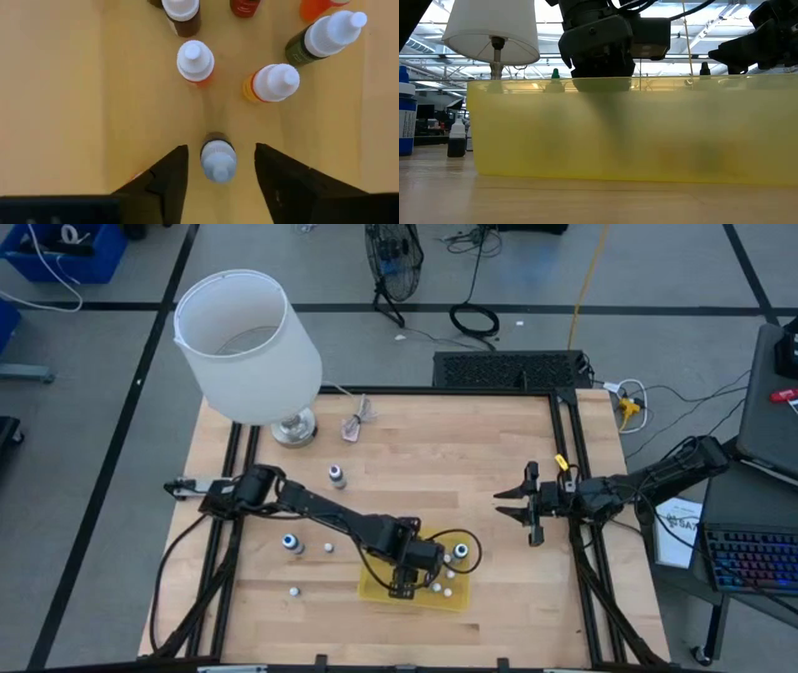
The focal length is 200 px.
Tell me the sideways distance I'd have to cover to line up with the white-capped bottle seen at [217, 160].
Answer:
left by 0.003 m
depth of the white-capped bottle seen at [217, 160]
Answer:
approx. 0.080 m
